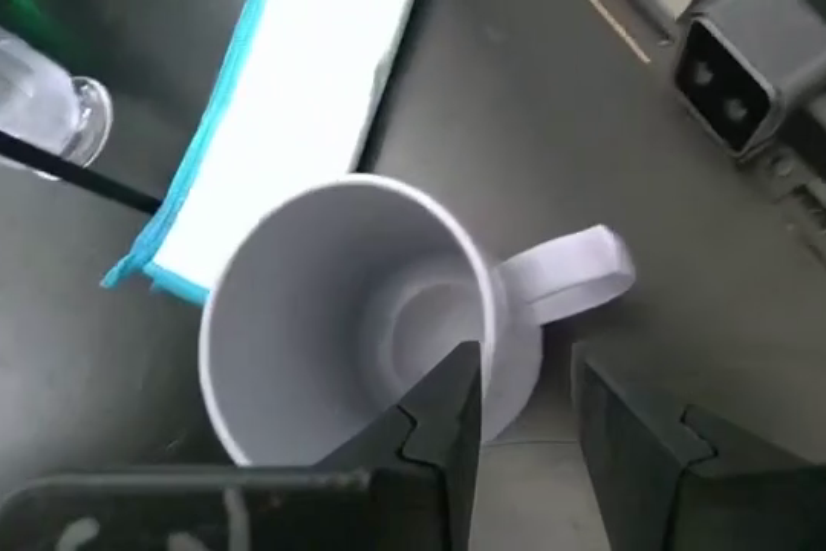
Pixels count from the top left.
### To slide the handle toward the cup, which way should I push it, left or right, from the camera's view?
Left.

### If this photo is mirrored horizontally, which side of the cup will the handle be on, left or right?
Left.

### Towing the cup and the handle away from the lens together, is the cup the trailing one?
No.

